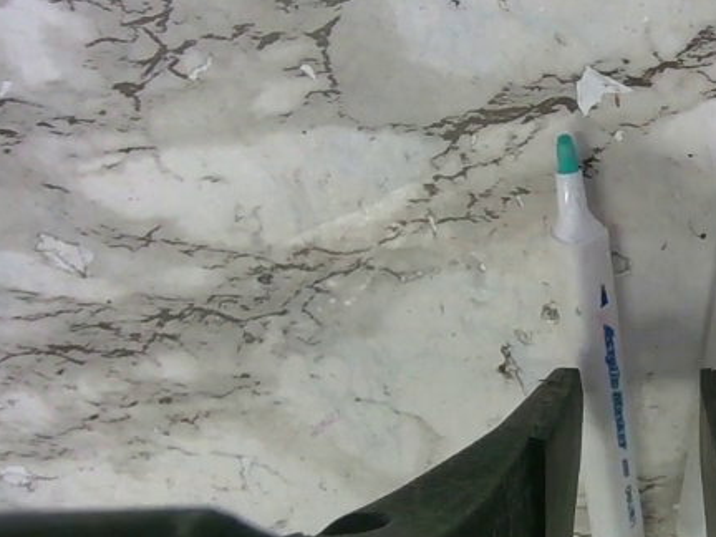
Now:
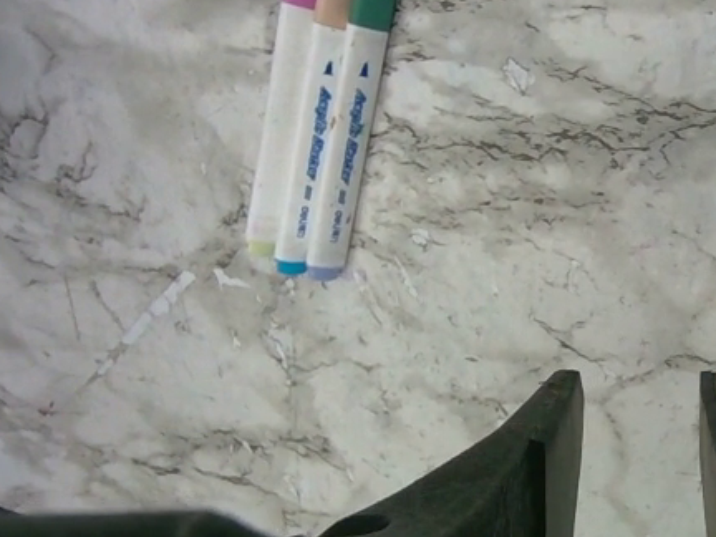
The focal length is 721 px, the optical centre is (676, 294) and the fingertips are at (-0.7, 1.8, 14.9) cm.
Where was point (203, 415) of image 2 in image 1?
out of view
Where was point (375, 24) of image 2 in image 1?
out of view
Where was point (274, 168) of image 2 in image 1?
out of view
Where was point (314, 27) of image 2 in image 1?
out of view
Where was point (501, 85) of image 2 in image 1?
[45, 270]
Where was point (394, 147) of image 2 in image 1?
out of view
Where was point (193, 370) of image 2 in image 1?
out of view
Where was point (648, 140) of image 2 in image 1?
[282, 301]
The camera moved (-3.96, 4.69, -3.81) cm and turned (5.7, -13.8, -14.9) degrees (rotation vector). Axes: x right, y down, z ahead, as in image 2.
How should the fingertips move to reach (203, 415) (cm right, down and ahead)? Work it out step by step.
Same point in image 1: out of view, so can't triangulate
Estimated depth ≈ 31.5 cm
Right of the camera ≈ -21.0 cm
Down from the camera ≈ 5.3 cm
From the fingertips = (right, down, depth) − fingertips = (-21.0, 5.3, 31.5) − (-0.7, 1.8, 14.9) = (-20.3, 3.5, 16.6) cm
Is that point where the fingertips would close? no
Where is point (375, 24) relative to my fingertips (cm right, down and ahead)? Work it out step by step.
Same point in image 1: out of view, so can't triangulate
Estimated depth ≈ 22.5 cm
Right of the camera = (x − centre x) × depth ÷ focal length = (375 − 676) × 22.5 ÷ 721 = -9.4 cm
Down from the camera = (y − centre y) × depth ÷ focal length = (24 − 294) × 22.5 ÷ 721 = -8.4 cm
From the fingertips = (right, down, depth) − fingertips = (-9.4, -8.4, 22.5) − (-0.7, 1.8, 14.9) = (-8.7, -10.2, 7.6) cm
Is that point where the fingertips would close? no
